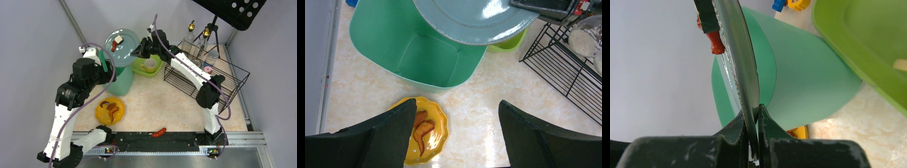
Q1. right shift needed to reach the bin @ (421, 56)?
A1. nope

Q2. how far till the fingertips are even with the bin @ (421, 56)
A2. roughly 30.9 centimeters

